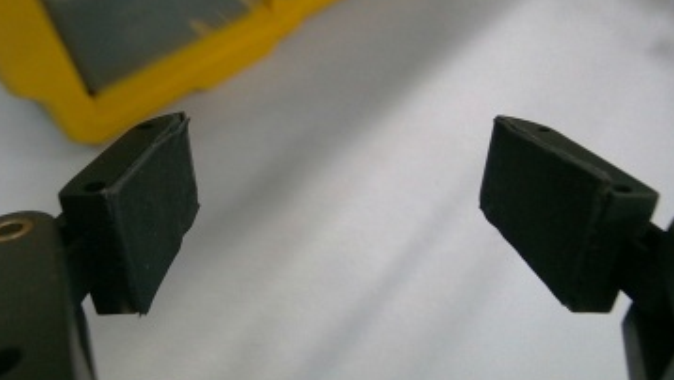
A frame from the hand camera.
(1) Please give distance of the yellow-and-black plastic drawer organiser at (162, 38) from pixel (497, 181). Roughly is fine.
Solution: 18 cm.
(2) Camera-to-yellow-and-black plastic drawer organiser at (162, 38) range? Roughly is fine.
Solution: 20 cm.
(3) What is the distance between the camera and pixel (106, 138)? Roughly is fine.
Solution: 20 cm.
